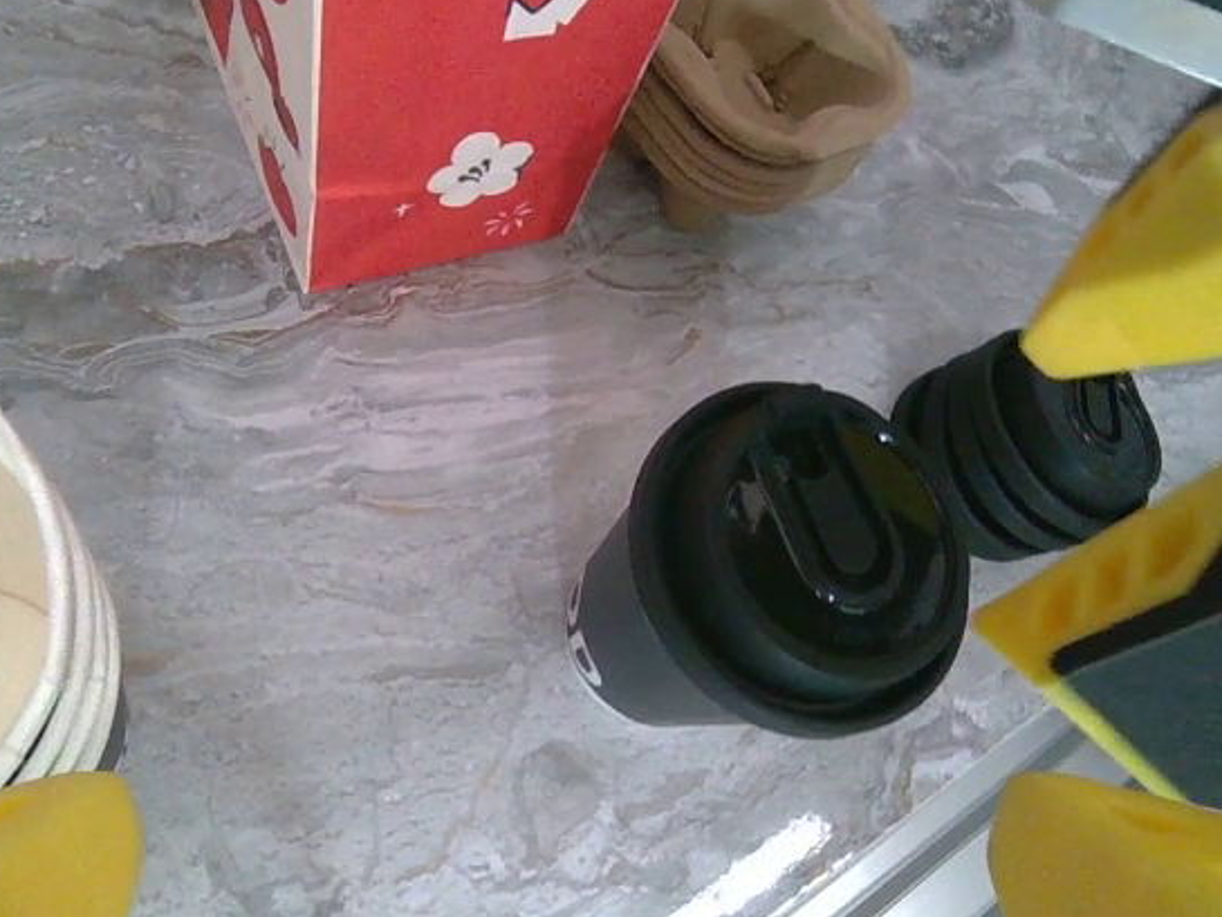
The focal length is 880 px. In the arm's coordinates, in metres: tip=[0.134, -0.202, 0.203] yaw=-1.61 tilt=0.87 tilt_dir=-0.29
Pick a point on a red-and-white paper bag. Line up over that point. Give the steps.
Red-and-white paper bag: at (431, 88)
Where the gripper would land: (382, 843)
Error right in the picture ≈ -0.011 m, after correcting for the viewing angle (in raw pixels, the point is right of the landing spot)
Error up in the picture ≈ 0.198 m
Picture right, in the arm's axes = (cos(yaw), sin(yaw)) = (cos(-1.61), sin(-1.61)) = (-0.039, -0.999)
Picture up, in the arm's axes = (-sin(yaw), cos(yaw)) = (0.999, -0.039)
Move = error right × picture right + error up × picture up = -0.011 × (-0.039, -0.999) + 0.198 × (0.999, -0.039) = (0.198, 0.003) m
New position = tip + move = (0.134, -0.202) + (0.198, 0.003) = (0.332, -0.199) m
Distance to move = √(0.198² + 0.003²) = 0.198 m
Lined up before moving (within 0.02 m)? 0.198 ≥ 0.02, so no
